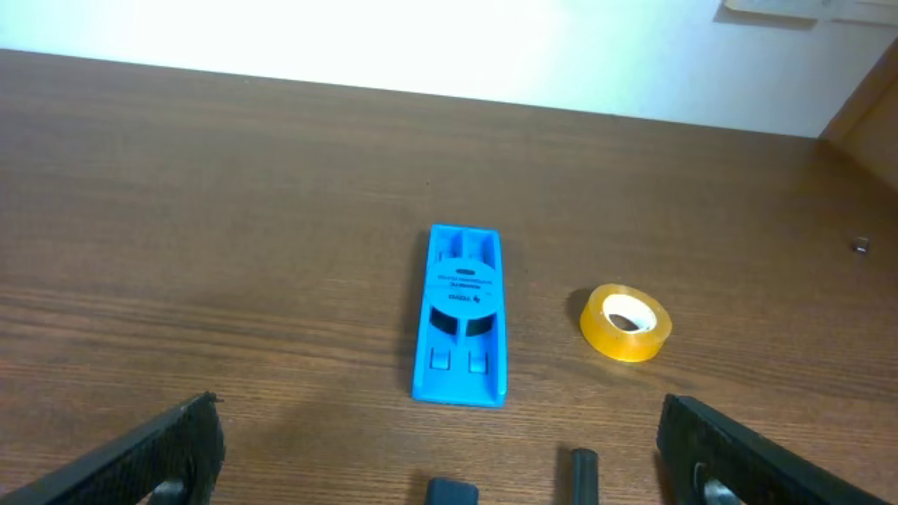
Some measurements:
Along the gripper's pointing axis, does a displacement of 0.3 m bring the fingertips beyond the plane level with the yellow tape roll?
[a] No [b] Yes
b
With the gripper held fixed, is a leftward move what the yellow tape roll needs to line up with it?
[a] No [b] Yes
b
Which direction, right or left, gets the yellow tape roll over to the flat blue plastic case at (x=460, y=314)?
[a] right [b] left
b
